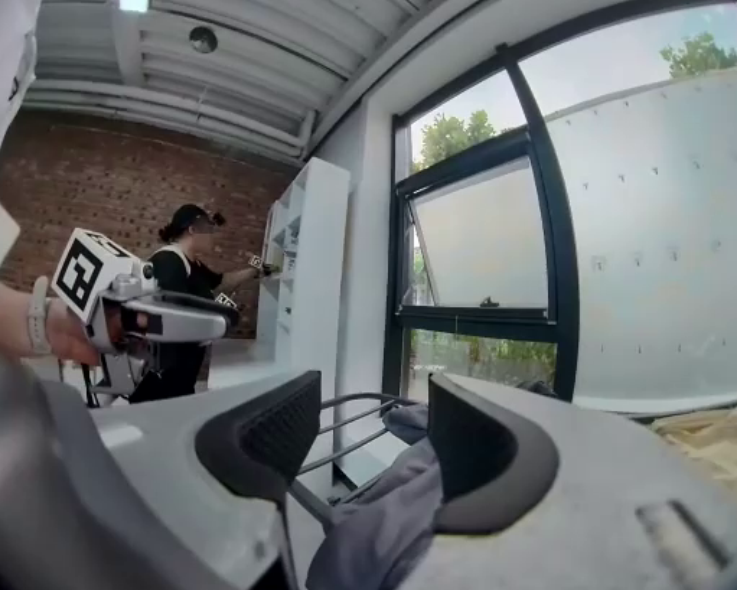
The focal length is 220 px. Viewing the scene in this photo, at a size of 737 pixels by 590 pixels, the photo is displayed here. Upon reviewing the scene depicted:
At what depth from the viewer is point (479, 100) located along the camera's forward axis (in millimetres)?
889

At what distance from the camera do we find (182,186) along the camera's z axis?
1403 mm

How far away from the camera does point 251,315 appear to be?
5.929ft

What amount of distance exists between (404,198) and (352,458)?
1.571 meters

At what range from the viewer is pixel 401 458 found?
0.347 meters

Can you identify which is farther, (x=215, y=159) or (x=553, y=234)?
(x=215, y=159)

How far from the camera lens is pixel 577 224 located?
61.5 centimetres

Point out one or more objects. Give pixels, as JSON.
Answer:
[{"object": "grey garment", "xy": [374, 540]}]

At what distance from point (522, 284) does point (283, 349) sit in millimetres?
1243

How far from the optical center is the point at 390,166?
1343mm

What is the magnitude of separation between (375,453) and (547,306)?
1003 mm

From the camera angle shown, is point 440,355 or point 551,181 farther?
point 440,355

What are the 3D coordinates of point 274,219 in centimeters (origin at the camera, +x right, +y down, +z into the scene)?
(-74.4, -57.7, 157.9)

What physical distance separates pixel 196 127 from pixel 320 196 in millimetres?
1527

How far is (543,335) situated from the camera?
683 mm

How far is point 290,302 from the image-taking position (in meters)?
1.074

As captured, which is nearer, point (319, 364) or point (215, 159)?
point (319, 364)

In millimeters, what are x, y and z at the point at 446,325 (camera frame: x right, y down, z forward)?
(381, 154, 1039)
